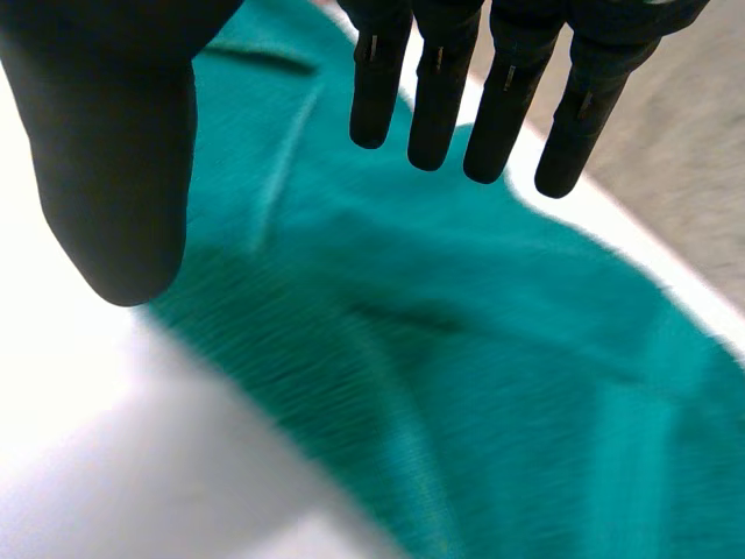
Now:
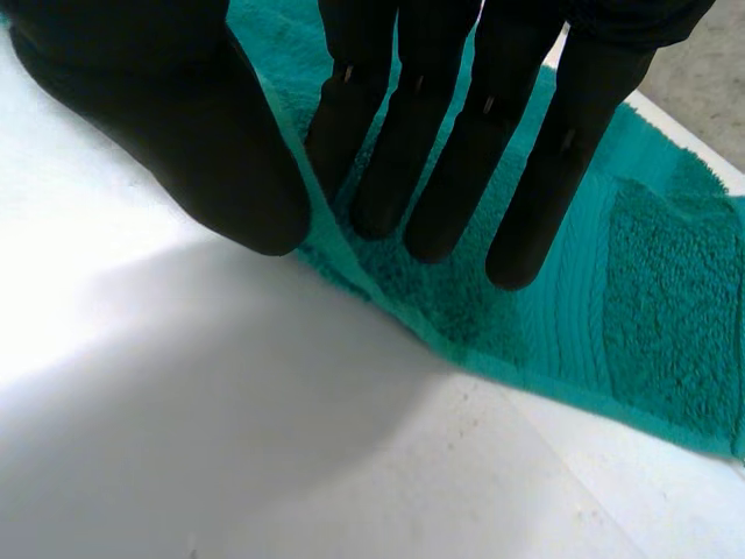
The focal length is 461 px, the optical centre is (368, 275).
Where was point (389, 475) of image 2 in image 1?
out of view
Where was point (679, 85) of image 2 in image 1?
[687, 232]
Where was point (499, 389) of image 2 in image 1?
out of view
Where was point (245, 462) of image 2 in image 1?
out of view
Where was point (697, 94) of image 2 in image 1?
[705, 243]
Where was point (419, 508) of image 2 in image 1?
out of view
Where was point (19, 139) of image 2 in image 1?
[99, 385]
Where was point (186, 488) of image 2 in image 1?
out of view
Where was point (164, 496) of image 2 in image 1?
out of view
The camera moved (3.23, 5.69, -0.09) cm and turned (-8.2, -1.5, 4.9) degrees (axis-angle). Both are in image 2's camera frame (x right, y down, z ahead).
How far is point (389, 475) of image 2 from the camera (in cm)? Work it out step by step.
Same point in image 1: out of view, so can't triangulate
Estimated depth ≈ 11.8 cm
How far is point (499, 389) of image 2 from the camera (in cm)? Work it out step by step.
Same point in image 1: out of view, so can't triangulate
Estimated depth ≈ 14.9 cm
